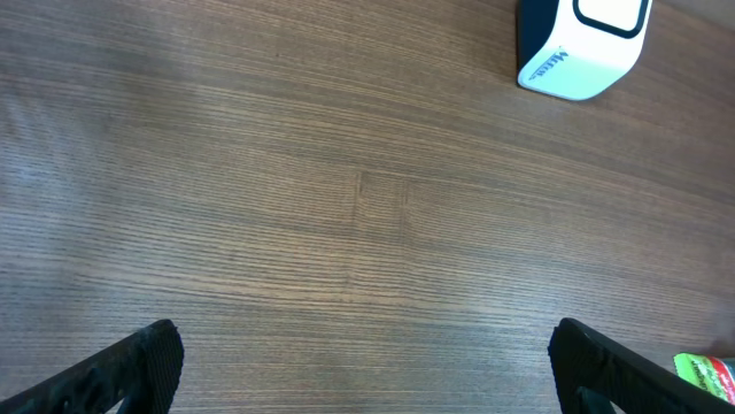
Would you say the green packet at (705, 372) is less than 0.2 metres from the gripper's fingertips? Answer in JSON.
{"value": false}

